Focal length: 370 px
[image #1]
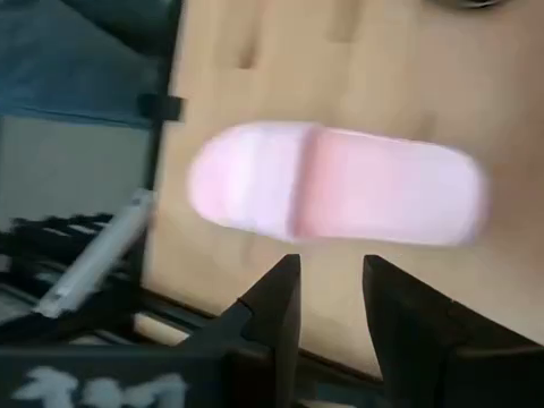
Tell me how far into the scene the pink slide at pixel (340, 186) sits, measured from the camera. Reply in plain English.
It's roughly 0.293 meters from the lens.
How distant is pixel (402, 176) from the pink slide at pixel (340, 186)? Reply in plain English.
I get 0.049 meters.
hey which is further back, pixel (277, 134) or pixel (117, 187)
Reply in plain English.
Pixel (117, 187) is farther.
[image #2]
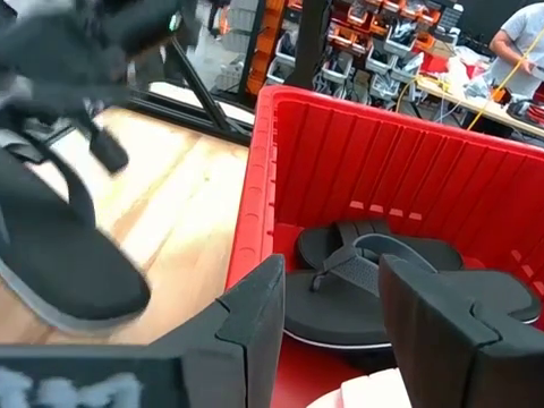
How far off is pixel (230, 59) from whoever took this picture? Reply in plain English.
About 3.026 meters.
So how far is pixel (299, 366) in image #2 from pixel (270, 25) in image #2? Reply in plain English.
About 2.547 meters apart.
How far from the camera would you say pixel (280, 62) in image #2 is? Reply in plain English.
It's 2.610 meters away.
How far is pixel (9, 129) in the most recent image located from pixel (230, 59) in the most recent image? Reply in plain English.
Somewhere around 2.960 meters.
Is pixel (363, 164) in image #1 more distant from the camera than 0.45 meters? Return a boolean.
false
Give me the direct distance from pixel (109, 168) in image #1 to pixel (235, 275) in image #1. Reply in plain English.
That's roughly 1.322 meters.
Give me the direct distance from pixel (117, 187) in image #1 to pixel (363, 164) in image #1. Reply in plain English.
Best guess: 1.408 meters.
